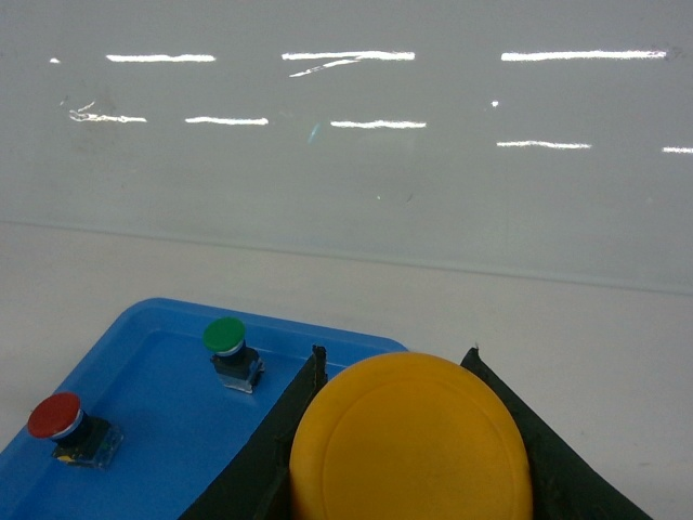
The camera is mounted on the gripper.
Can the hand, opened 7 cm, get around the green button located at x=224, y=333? Yep.
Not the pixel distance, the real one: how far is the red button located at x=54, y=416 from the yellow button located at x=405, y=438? About 37.5 cm.
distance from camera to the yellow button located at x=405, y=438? About 6.7 cm.
